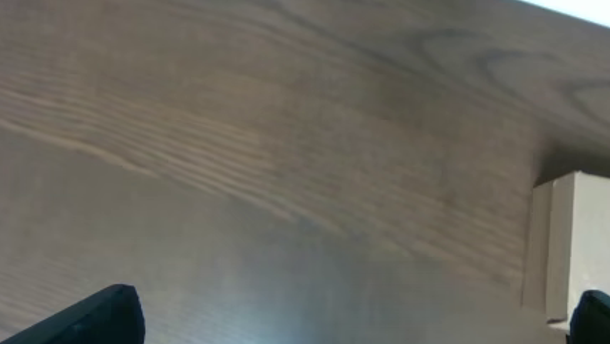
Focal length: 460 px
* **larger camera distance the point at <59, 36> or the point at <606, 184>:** the point at <59, 36>
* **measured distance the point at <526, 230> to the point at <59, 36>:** 60 centimetres
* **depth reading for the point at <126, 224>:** 53 centimetres
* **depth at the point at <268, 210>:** 53 centimetres
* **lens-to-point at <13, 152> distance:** 56 centimetres
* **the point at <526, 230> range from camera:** 50 centimetres
